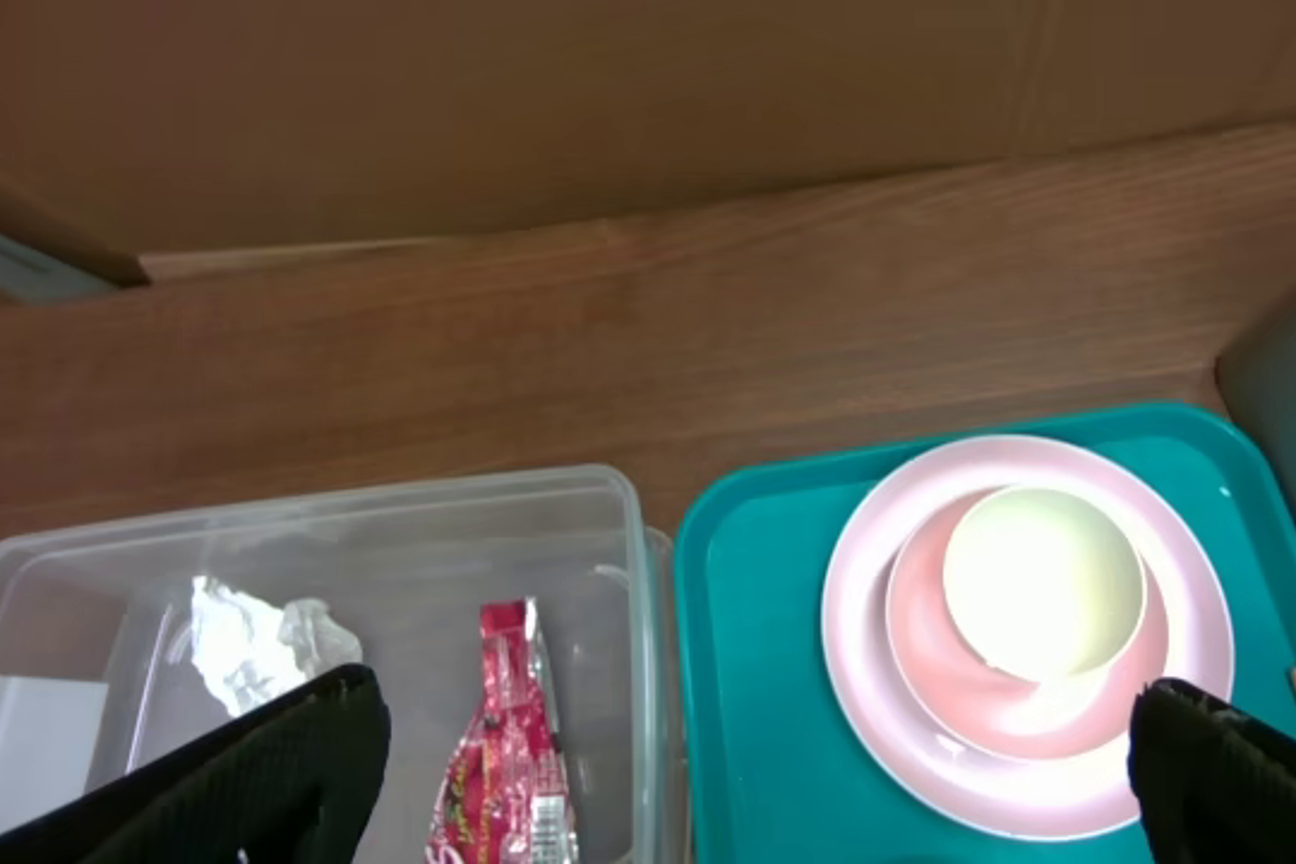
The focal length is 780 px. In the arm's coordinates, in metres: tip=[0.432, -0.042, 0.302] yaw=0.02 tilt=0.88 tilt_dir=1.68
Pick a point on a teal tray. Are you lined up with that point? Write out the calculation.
Teal tray: at (795, 795)
Spot straight below the gripper: (830, 760)
Error right in the image ≈ -0.017 m
Error up in the image ≈ -0.015 m
Image right, in the arm's axes = (cos(yaw), sin(yaw)) = (cos(0.02), sin(0.02)) = (1.000, 0.020)
Image up, in the arm's axes = (-sin(yaw), cos(yaw)) = (-0.020, 1.000)
Move = error right × image right + error up × image up = -0.017 × (1.000, 0.020) + (-0.015) × (-0.020, 1.000) = (-0.017, -0.015) m
New position = tip + move = (0.432, -0.042) + (-0.017, -0.015) = (0.415, -0.057) m
Length of the move = √((-0.017)² + (-0.015)²) = 0.023 m
Lined up (within 0.02 m)? 0.023 ≥ 0.02, so no
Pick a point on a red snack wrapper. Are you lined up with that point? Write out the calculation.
Red snack wrapper: at (502, 819)
Spot straight below the gripper: (830, 760)
Error right in the image ≈ -0.152 m
Error up in the image ≈ -0.026 m
Image right, in the arm's axes = (cos(yaw), sin(yaw)) = (cos(0.02), sin(0.02)) = (1.000, 0.020)
Image up, in the arm's axes = (-sin(yaw), cos(yaw)) = (-0.020, 1.000)
Move = error right × image right + error up × image up = -0.152 × (1.000, 0.020) + (-0.026) × (-0.020, 1.000) = (-0.151, -0.029) m
New position = tip + move = (0.432, -0.042) + (-0.151, -0.029) = (0.281, -0.071) m
Length of the move = √((-0.151)² + (-0.029)²) = 0.154 m
Lined up (within 0.02 m)? 0.154 ≥ 0.02, so no
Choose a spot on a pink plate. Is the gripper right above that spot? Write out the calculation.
Pink plate: at (1045, 800)
Spot straight below the gripper: (830, 760)
Error right in the image ≈ 0.093 m
Error up in the image ≈ -0.017 m
Image right, in the arm's axes = (cos(yaw), sin(yaw)) = (cos(0.02), sin(0.02)) = (1.000, 0.020)
Image up, in the arm's axes = (-sin(yaw), cos(yaw)) = (-0.020, 1.000)
Move = error right × image right + error up × image up = 0.093 × (1.000, 0.020) + (-0.017) × (-0.020, 1.000) = (0.093, -0.015) m
New position = tip + move = (0.432, -0.042) + (0.093, -0.015) = (0.525, -0.057) m
Length of the move = √(0.093² + (-0.015)²) = 0.094 m
Lined up (within 0.02 m)? 0.094 ≥ 0.02, so no
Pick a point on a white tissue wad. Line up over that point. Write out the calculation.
White tissue wad: at (262, 649)
Spot straight below the gripper: (830, 760)
Error right in the image ≈ -0.271 m
Error up in the image ≈ 0.047 m
Image right, in the arm's axes = (cos(yaw), sin(yaw)) = (cos(0.02), sin(0.02)) = (1.000, 0.020)
Image up, in the arm's axes = (-sin(yaw), cos(yaw)) = (-0.020, 1.000)
Move = error right × image right + error up × image up = -0.271 × (1.000, 0.020) + 0.047 × (-0.020, 1.000) = (-0.272, 0.042) m
New position = tip + move = (0.432, -0.042) + (-0.272, 0.042) = (0.160, 0.000) m
Length of the move = √((-0.272)² + 0.042²) = 0.275 m
Lined up to begin with (within 0.02 m)? 0.275 ≥ 0.02, so no
